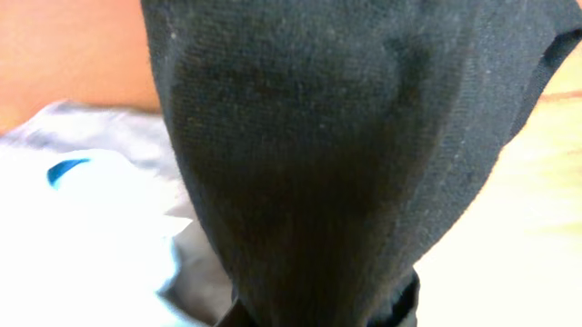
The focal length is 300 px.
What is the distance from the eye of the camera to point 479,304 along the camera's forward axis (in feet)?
1.002

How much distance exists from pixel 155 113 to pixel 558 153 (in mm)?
480

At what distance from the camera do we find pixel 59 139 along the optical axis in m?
0.284

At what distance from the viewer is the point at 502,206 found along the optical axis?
1.123ft

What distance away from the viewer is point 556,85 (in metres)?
0.367

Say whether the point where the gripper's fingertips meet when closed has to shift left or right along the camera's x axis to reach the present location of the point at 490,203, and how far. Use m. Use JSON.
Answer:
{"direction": "right", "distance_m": 0.234}

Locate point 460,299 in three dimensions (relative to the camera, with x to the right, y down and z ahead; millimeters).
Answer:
(177, 142, 307)

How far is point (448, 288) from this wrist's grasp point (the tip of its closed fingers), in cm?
29.0

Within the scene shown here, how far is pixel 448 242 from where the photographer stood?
12.88 inches

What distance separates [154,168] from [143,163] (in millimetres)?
12

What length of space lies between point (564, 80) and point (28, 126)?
1.955ft

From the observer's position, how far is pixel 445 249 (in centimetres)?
32.5

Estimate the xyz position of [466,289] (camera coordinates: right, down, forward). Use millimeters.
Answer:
(186, 133, 311)

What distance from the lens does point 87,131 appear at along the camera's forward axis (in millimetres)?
288

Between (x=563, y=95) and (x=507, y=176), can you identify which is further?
(x=563, y=95)

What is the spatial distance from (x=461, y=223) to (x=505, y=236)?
0.050 meters

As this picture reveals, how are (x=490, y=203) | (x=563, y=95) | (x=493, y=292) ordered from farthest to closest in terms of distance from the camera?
(x=563, y=95)
(x=490, y=203)
(x=493, y=292)

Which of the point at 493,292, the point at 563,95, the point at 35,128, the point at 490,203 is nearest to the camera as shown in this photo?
the point at 35,128

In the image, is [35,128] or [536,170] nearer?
[35,128]

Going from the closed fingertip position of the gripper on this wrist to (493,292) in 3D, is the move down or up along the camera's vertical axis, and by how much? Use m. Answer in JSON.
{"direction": "down", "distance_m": 0.103}

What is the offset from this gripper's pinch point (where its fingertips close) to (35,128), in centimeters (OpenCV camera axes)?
(-24.8, -6.9, 18.9)

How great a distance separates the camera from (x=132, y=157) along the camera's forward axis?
11.16 inches

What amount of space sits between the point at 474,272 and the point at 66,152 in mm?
436

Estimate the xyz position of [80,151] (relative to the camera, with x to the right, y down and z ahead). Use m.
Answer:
(-0.205, -0.013, 0.284)

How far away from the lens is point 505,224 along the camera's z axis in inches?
13.17

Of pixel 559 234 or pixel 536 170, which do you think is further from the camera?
pixel 536 170

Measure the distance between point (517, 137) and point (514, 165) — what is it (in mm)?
42
